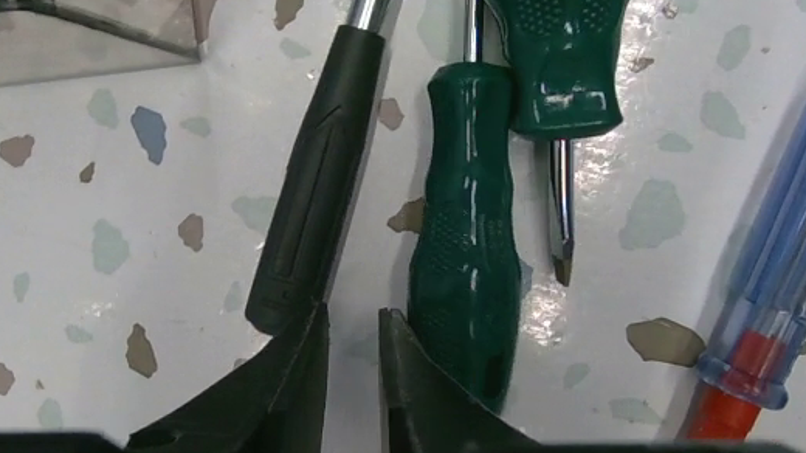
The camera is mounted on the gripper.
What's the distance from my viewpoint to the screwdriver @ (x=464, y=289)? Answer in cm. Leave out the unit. 13.4
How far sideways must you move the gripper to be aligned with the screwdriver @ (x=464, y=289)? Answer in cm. right by 2.5
